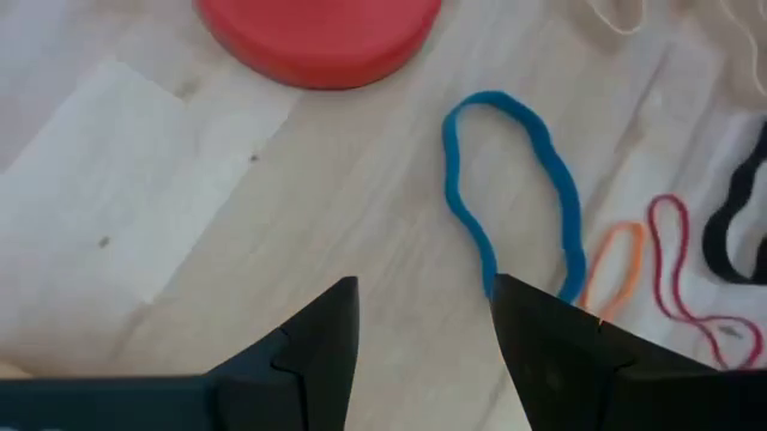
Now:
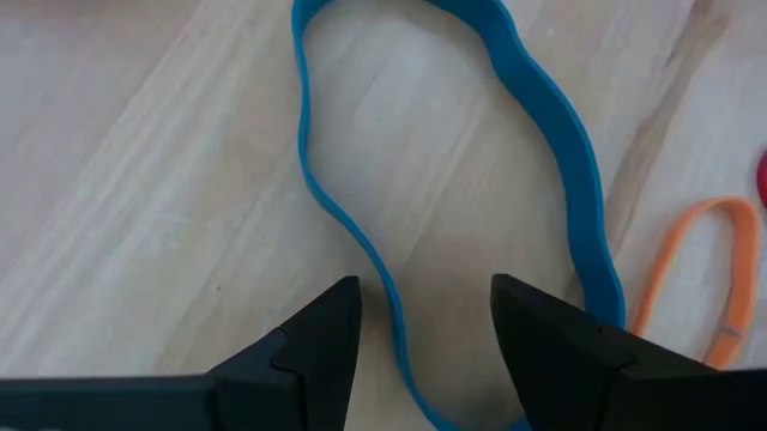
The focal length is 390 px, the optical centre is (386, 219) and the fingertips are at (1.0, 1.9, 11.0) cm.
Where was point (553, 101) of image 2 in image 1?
[560, 169]
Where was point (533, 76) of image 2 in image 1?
[553, 153]
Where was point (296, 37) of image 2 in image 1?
[449, 125]
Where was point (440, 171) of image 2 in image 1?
[506, 200]
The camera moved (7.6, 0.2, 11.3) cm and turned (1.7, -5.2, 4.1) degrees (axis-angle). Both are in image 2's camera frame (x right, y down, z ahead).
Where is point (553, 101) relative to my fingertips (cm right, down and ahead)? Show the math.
Same point in image 1: (560, 169)
Lens distortion: small
Without the rotation = (560, 169) rotated by (-1.7, 5.2, -4.1) degrees = (600, 165)
Shift in y = 165 - 101 = 64 px
Pixels from centre = 165 - 219 = -54 px
Depth = (focal length * move down - pixels from centre * move ahead) / shift = (390 * 0.2 - (-54) * 11.3) / 64 = (78 - (-610.2)) / 64 = 688.2 / 64 = 10.8 cm
Right of the camera = (x - centre x) * depth / focal length = (553 - 386) * 10.8 / 390 = 4.6 cm
Down from the camera = (y - centre y) * depth / focal length = (101 - 219) * 10.8 / 390 = -3.3 cm
Offset = (right, down, depth) - fingertips = (4.6, -3.3, 10.8) - (1.0, 1.9, 11.0) = (3.6, -5.2, -0.2) cm
Between the fingers? no
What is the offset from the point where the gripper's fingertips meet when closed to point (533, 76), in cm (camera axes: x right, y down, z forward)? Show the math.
Same point in image 1: (553, 153)
Lens distortion: small
Without the rotation = (553, 153) rotated by (-1.7, 5.2, -4.1) degrees = (591, 149)
Shift in y = 149 - 76 = 73 px
Pixels from centre = 149 - 219 = -70 px
Depth = (focal length * move down - pixels from centre * move ahead) / shift = (390 * 0.2 - (-70) * 11.3) / 73 = (78 - (-791)) / 73 = 869 / 73 = 11.9 cm
Right of the camera = (x - centre x) * depth / focal length = (533 - 386) * 11.9 / 390 = 4.5 cm
Down from the camera = (y - centre y) * depth / focal length = (76 - 219) * 11.9 / 390 = -4.4 cm
Offset = (right, down, depth) - fingertips = (4.5, -4.4, 11.9) - (1.0, 1.9, 11.0) = (3.5, -6.3, 0.9) cm
Between the fingers? no
